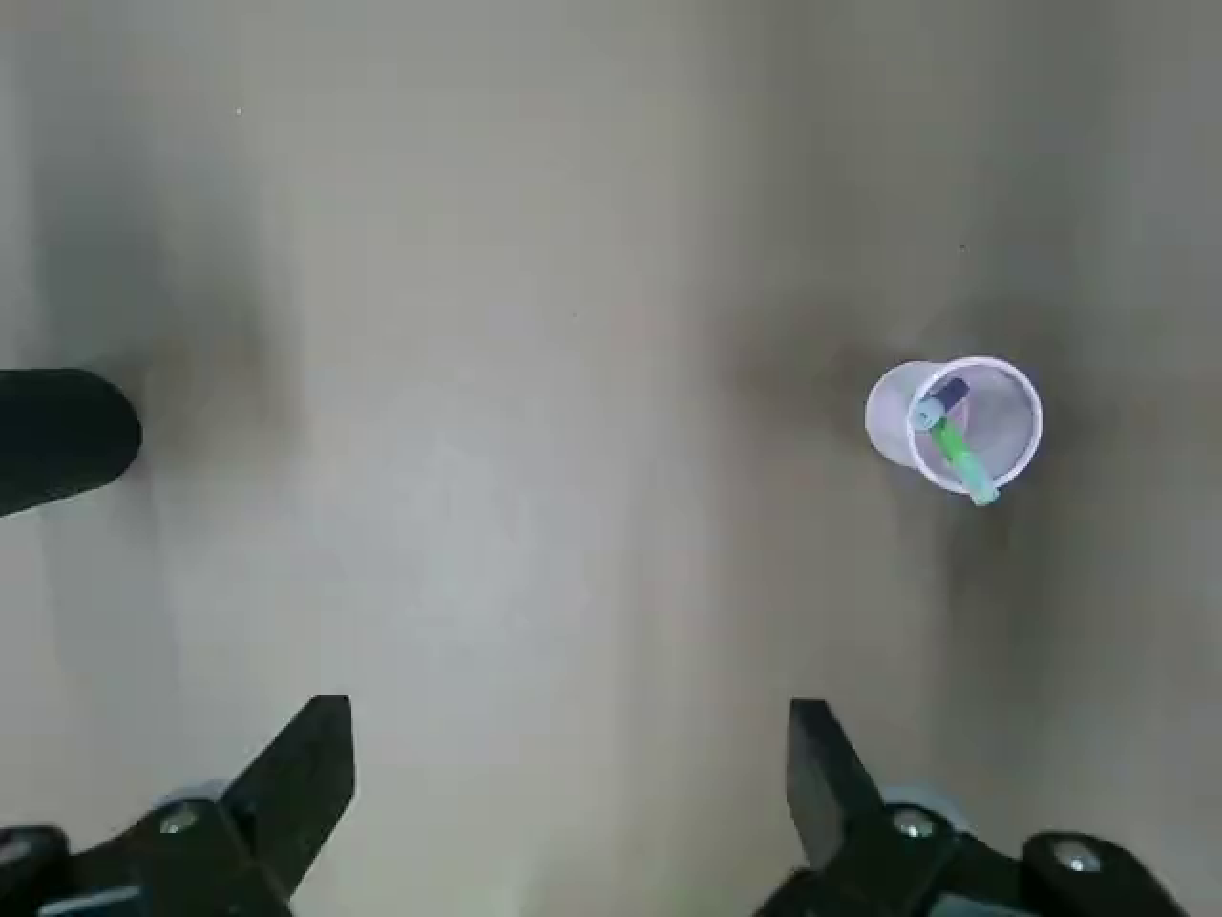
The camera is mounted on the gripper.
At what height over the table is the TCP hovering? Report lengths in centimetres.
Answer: 43.3
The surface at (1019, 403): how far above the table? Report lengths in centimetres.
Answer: 7.8
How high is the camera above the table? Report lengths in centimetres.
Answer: 58.0
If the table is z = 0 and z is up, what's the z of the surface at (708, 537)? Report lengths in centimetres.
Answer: 0.0
